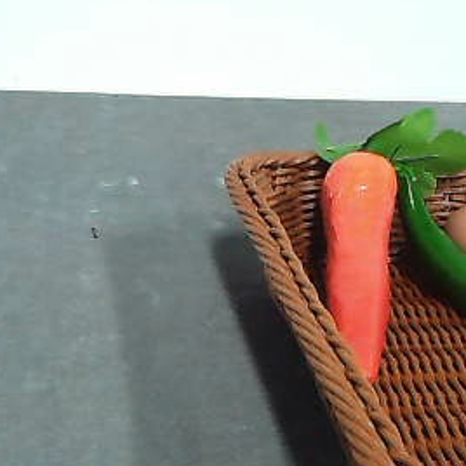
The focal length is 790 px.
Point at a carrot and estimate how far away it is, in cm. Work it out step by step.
Position in the image: (360, 183)
Edges: (326, 263), (388, 267)
Span in the image = √((388 - 326)² + (267 - 263)²) = 62 px
Physical span ≈ 2.9 cm
Distance from the camera = focal length × physical span / span in the image = 790 × 2.9 / 62 = 37.0 cm
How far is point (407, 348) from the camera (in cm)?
37.1
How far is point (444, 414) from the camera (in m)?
0.330
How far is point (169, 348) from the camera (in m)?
0.378
